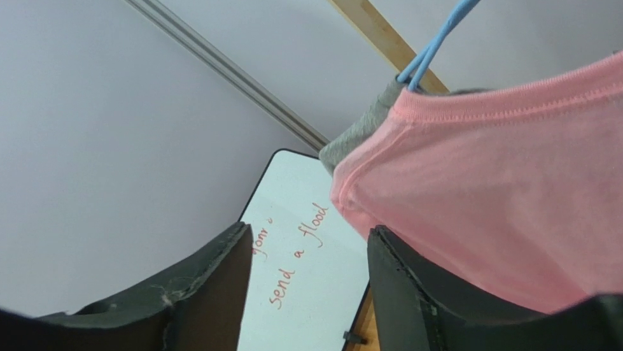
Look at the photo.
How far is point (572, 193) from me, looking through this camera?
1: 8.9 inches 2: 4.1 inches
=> 1
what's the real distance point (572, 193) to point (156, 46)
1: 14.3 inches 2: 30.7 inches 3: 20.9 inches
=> 2
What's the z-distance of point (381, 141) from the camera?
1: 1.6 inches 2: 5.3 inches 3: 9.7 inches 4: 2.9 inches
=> 3
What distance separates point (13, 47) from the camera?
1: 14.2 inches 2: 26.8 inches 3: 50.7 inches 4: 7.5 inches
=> 2
